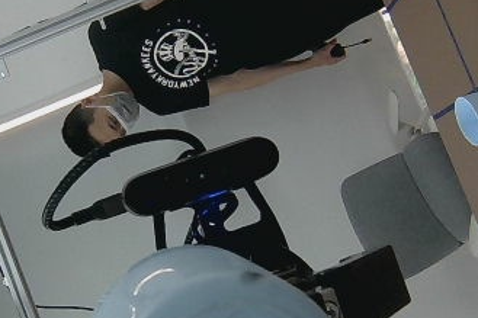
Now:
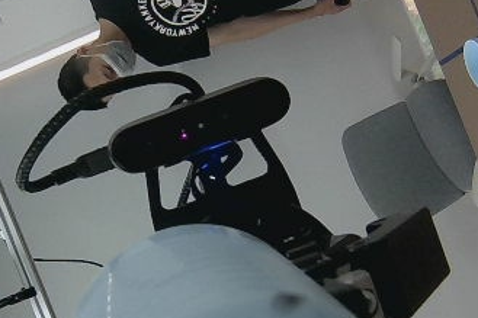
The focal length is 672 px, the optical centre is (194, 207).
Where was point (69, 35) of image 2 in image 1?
[74, 87]
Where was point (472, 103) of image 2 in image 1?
[466, 157]
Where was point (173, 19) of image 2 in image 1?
[175, 72]
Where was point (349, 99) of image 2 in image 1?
[348, 150]
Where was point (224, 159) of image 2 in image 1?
[222, 206]
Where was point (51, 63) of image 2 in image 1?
[57, 113]
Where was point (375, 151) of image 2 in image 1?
[374, 201]
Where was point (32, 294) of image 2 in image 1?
out of view
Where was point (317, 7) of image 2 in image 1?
[313, 59]
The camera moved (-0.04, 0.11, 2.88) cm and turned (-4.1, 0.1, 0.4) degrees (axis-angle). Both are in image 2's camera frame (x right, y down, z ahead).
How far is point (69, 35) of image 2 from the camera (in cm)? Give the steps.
Same point in image 1: (74, 87)
Lens distortion: small
Corrected for the turn = (74, 87) rotated by (4.1, -0.1, -0.4) degrees = (70, 37)
Parallax in y = 37 - 35 = 2 px, too small to triangulate
Depth by eye ≈ 248.7 cm
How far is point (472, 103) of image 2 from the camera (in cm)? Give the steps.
Same point in image 1: (466, 157)
Lens distortion: small
Corrected for the turn = (466, 157) rotated by (4.1, -0.1, -0.4) degrees = (466, 106)
Parallax in x = 466 - 472 = -6 px, too small to triangulate
Depth by eye ≈ 124.8 cm
